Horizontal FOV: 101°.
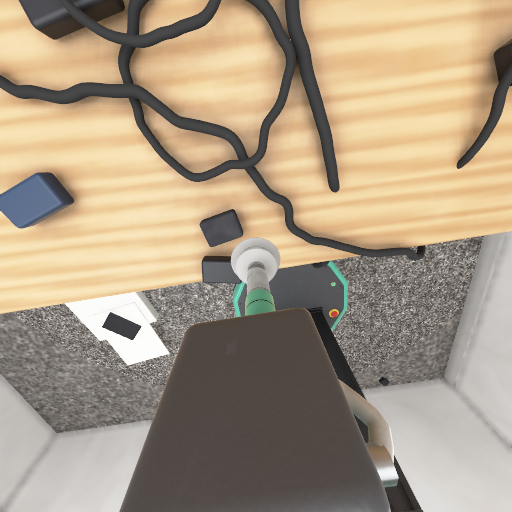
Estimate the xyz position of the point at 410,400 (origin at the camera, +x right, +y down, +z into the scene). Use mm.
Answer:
(1123, 1051, 1529)

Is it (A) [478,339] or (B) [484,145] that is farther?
(A) [478,339]

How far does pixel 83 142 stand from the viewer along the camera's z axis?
0.977ft

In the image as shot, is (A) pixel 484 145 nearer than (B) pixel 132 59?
No

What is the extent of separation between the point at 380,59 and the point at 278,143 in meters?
0.161

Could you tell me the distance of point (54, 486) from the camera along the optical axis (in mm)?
1409

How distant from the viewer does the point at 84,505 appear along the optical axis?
1299mm

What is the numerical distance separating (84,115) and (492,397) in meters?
2.225

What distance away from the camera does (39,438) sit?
1603 mm

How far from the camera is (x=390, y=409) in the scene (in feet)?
4.916

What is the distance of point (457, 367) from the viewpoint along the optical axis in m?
1.484

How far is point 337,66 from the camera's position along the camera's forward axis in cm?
27.5

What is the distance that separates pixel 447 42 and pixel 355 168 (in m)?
0.174

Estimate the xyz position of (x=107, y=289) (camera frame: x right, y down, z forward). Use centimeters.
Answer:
(-27.8, 6.3, 39.3)

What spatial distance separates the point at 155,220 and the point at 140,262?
0.086m

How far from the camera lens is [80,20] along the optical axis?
8.69 inches

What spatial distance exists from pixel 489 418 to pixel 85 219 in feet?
7.503

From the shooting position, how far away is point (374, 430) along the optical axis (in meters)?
0.063

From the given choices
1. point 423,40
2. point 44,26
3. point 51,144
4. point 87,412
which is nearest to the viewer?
point 44,26

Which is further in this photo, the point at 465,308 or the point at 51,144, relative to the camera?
the point at 465,308

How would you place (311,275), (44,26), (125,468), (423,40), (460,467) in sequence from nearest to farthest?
(44,26) < (423,40) < (311,275) < (460,467) < (125,468)

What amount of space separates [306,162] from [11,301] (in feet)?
1.929

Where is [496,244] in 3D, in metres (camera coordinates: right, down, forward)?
(1.270, -0.061, 1.111)
